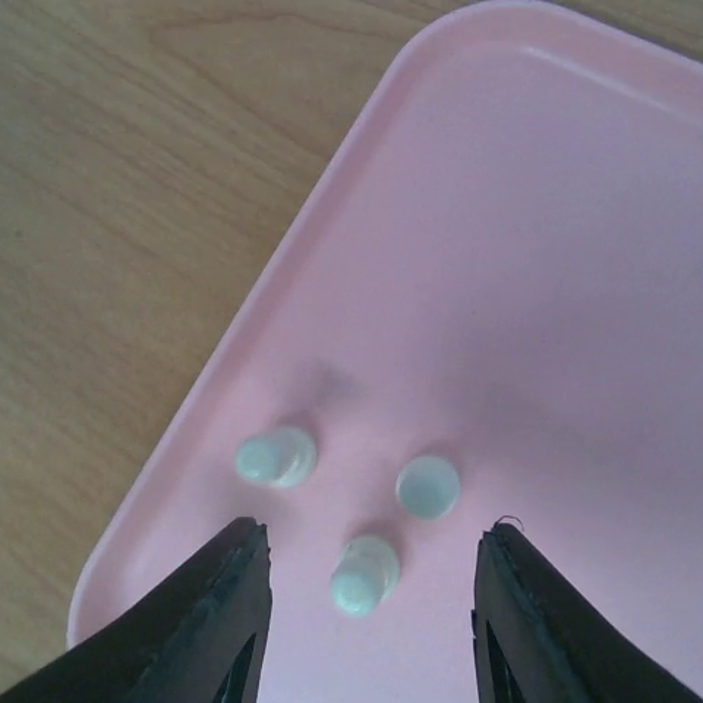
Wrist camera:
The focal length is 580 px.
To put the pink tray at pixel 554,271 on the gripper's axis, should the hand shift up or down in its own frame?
Up.
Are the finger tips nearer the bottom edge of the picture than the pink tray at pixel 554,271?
Yes.
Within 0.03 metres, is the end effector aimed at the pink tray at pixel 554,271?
No.
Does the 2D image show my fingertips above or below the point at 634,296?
Below.
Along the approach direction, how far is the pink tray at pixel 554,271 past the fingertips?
Roughly 7.5 centimetres.
